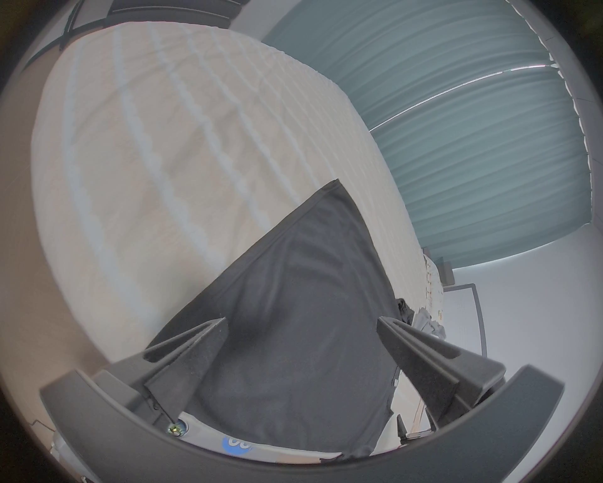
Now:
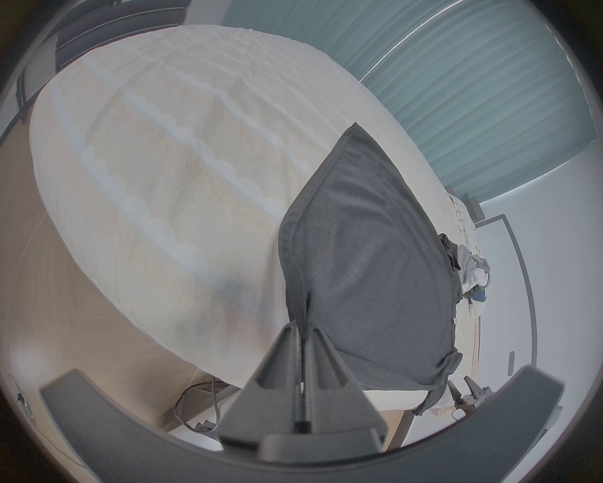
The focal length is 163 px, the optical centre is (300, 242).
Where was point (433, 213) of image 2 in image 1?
[399, 275]
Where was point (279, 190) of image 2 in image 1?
[226, 240]
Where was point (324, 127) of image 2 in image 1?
[303, 177]
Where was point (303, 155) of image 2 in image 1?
[266, 206]
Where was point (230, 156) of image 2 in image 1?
[189, 196]
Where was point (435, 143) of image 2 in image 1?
[423, 205]
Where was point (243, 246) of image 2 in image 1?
[174, 289]
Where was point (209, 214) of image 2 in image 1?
[152, 252]
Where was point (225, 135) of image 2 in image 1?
[193, 172]
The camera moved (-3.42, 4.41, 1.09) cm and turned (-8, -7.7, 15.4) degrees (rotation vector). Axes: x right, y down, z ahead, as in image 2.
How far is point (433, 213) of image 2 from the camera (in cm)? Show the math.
Match in image 1: (399, 275)
Lens distortion: too large to triangulate
Depth by eye ≈ 48.7 cm
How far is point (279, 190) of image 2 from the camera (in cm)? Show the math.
Match in image 1: (226, 240)
Lens distortion: small
Without the rotation = (226, 240) rotated by (8, 7.7, -15.4) degrees = (250, 234)
Disparity in y = 234 - 190 = 44 px
Pixels from centre = 234 - 242 = -8 px
Depth = (focal length × move down - pixels from centre × move ahead) / disparity = (163 × 4.41 - (-8) × 1.09) / 44 = (718.83 - (-8.72)) / 44 = 727.55 / 44 = 16.5 cm
